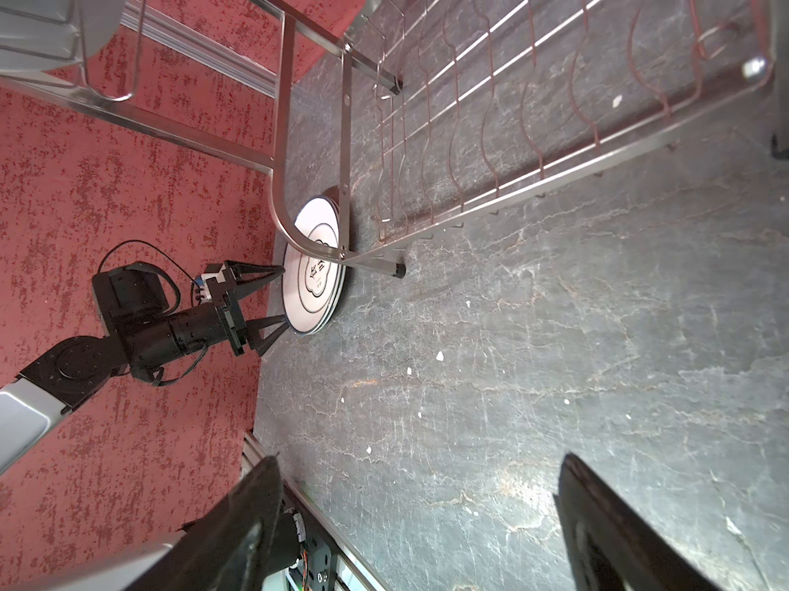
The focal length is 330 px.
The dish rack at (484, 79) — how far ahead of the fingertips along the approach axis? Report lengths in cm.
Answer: Around 31.7 cm forward.
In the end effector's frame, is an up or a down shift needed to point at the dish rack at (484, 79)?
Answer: It's up in the gripper's frame.
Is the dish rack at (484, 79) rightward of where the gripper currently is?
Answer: yes
